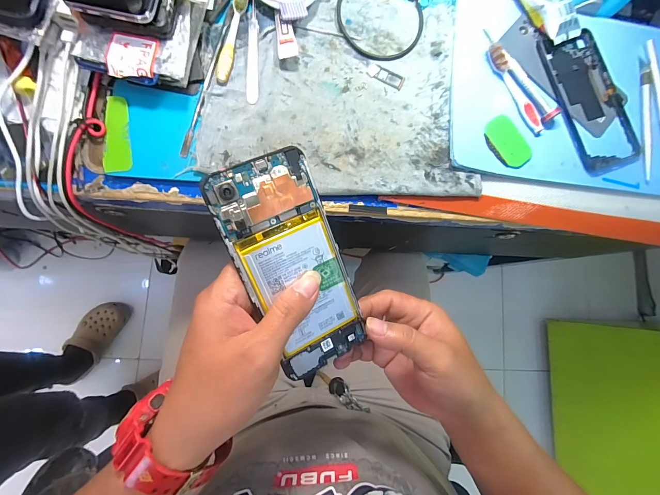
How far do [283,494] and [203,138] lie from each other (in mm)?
340

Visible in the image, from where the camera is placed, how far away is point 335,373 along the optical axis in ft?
1.738

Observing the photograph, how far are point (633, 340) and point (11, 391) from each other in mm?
1521

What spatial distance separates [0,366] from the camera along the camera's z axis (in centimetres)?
70.0

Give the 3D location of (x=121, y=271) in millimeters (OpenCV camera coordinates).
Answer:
(-694, 80, 1085)

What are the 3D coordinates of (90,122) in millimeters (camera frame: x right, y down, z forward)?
(-220, -115, 301)

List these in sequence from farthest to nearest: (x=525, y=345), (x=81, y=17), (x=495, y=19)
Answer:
(x=525, y=345) → (x=495, y=19) → (x=81, y=17)

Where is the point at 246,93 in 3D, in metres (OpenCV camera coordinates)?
(-0.084, -0.155, 0.330)

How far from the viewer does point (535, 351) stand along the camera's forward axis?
1.174 meters

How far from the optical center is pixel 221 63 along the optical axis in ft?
1.056

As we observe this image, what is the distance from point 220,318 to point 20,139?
0.901ft

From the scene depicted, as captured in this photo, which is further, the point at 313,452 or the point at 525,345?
the point at 525,345

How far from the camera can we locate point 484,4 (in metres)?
0.372

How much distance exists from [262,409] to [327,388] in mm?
111

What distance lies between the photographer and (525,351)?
3.861 ft

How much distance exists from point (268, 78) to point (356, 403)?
0.440m

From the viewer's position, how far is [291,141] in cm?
32.9

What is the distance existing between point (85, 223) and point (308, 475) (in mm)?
340

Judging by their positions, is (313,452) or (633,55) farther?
(633,55)

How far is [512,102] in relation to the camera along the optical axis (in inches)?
13.95

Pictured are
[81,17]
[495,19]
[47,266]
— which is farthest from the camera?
[47,266]

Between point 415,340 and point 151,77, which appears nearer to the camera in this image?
point 415,340

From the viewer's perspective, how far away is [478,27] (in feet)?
1.194
